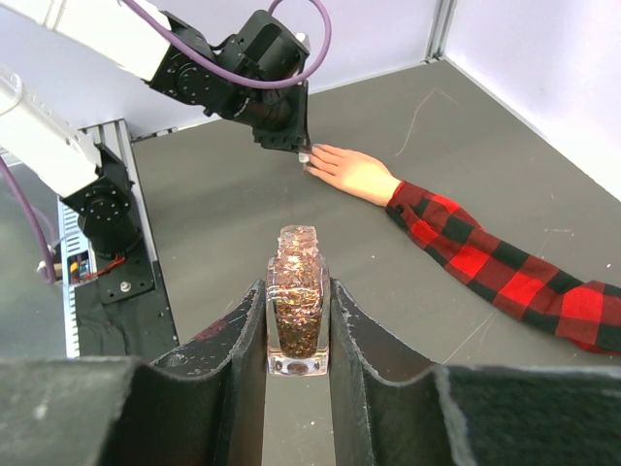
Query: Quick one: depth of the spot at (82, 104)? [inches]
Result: 27.4 inches
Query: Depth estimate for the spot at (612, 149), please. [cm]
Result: 62.1 centimeters
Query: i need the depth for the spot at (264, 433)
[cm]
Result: 41.3 centimeters
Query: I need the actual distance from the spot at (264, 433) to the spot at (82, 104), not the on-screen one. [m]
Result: 0.654 meters
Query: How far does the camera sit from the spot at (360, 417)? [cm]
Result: 6.7 centimeters
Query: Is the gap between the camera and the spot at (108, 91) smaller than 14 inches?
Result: no
